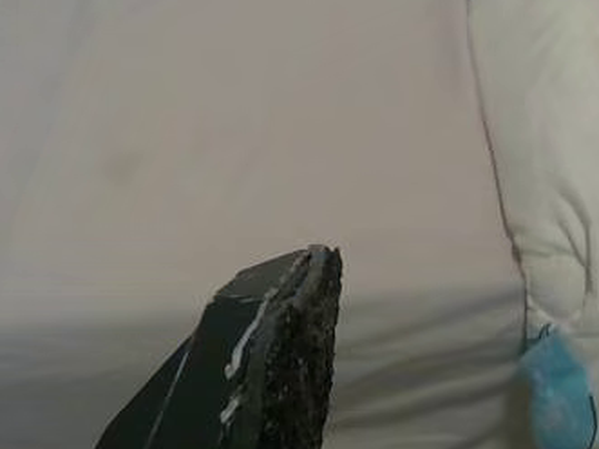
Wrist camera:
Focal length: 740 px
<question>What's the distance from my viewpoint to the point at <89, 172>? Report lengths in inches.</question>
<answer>About 19.4 inches from the camera.</answer>
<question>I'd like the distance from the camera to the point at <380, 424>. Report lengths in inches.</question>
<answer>It's about 19.3 inches away.</answer>
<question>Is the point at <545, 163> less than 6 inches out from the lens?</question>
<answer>no</answer>
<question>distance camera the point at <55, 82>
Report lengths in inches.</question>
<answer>21.3 inches from the camera.</answer>
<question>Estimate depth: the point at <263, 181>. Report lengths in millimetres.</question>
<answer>About 469 millimetres from the camera.</answer>
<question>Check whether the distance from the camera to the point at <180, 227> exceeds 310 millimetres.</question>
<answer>yes</answer>
